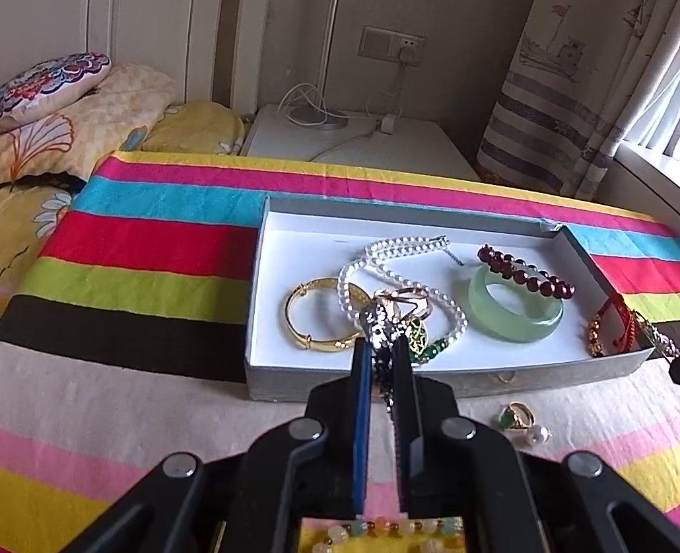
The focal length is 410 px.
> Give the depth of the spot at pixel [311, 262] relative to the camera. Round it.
12 in
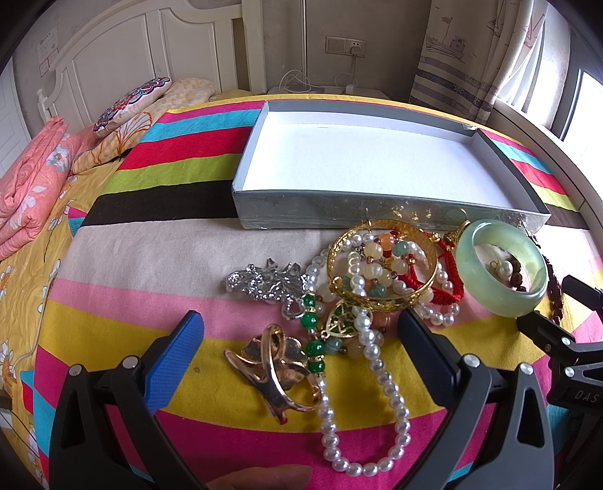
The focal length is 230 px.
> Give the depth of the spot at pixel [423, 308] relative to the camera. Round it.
4 in
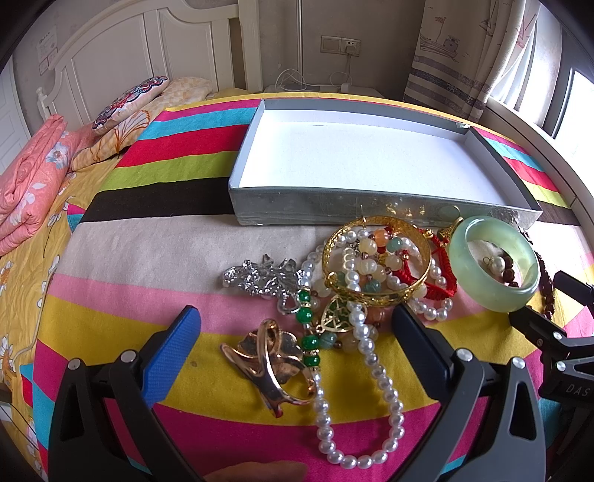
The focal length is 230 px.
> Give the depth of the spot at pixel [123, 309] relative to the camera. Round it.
4 in
